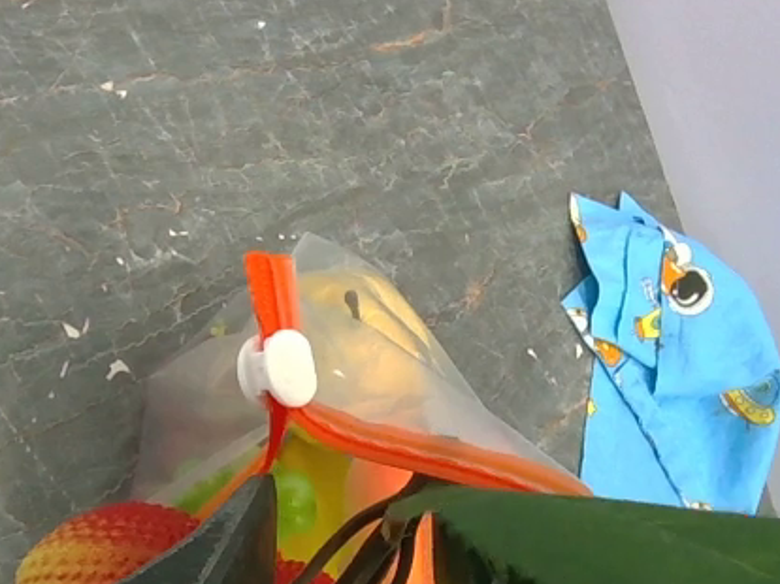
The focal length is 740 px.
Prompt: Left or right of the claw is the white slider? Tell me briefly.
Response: Left, no doubt.

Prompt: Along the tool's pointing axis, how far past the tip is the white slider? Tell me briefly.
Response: About 1.5 centimetres.

